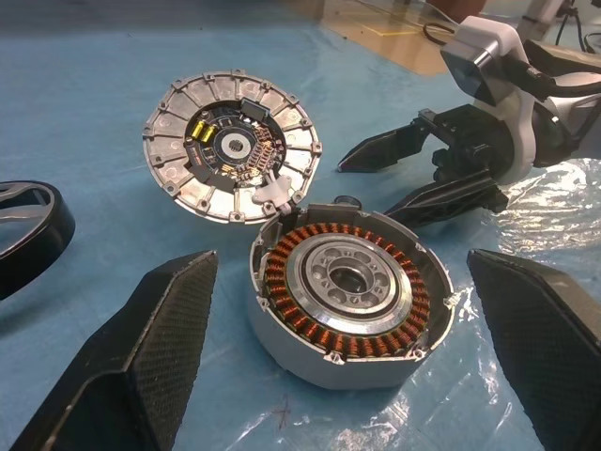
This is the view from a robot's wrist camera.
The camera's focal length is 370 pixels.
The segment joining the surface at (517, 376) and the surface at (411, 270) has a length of 10.8 cm.
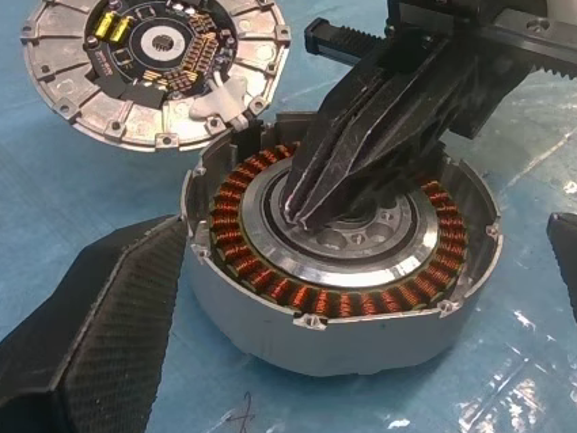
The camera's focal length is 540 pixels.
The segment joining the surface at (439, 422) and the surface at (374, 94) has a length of 9.5 cm.
